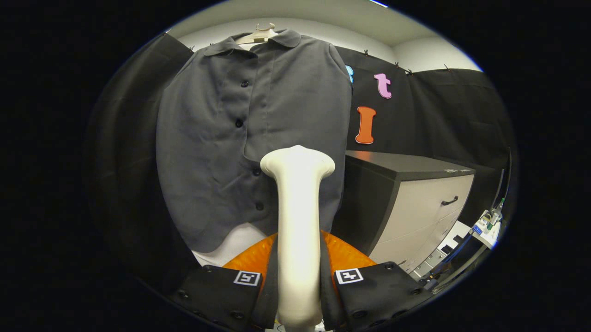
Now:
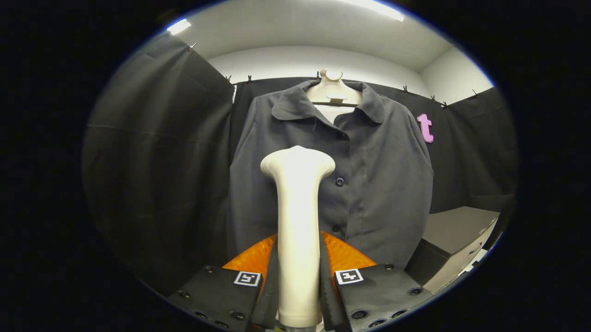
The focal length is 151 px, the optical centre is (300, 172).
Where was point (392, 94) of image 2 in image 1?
[349, 54]
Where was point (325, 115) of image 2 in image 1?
[243, 47]
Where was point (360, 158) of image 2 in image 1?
[266, 68]
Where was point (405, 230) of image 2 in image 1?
[319, 133]
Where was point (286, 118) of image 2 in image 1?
[212, 54]
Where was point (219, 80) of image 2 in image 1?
[182, 50]
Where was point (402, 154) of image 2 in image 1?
[313, 67]
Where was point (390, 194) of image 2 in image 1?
[296, 95]
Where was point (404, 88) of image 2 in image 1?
[365, 52]
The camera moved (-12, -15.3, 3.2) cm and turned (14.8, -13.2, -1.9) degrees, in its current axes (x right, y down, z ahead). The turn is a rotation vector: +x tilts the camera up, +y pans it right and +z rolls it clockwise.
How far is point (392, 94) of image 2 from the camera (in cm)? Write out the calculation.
Same point in image 1: (349, 54)
Lens distortion: too large to triangulate
Estimated depth ≈ 96.9 cm
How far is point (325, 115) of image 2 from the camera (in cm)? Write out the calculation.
Same point in image 1: (243, 47)
Lens distortion: too large to triangulate
Estimated depth ≈ 30.4 cm
